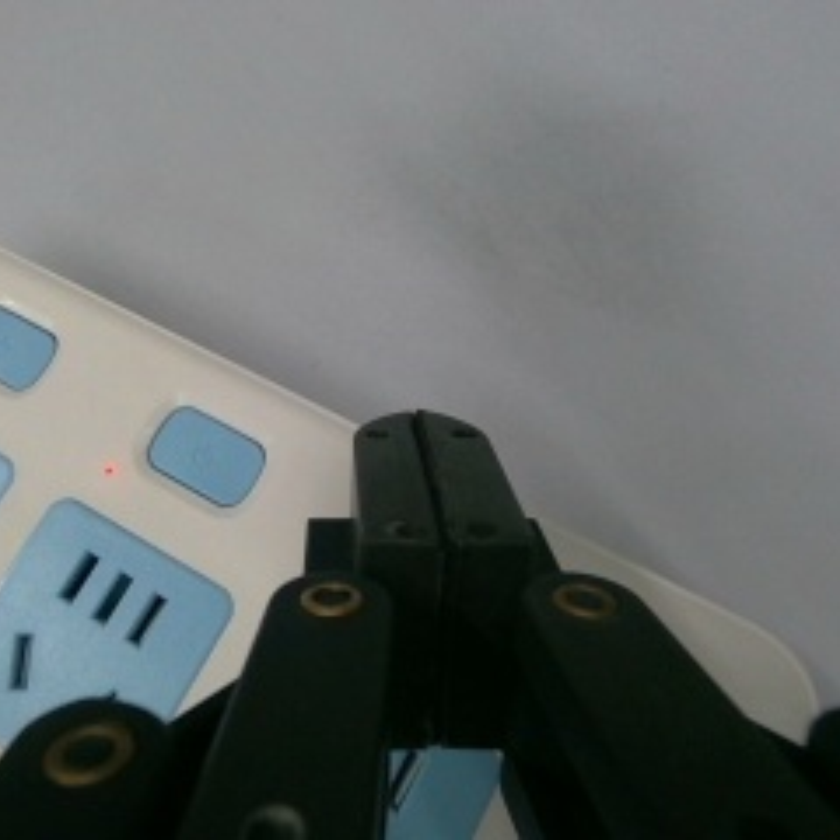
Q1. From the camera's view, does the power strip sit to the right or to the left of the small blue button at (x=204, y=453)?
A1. Left.

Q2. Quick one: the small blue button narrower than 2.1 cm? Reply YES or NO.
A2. YES.

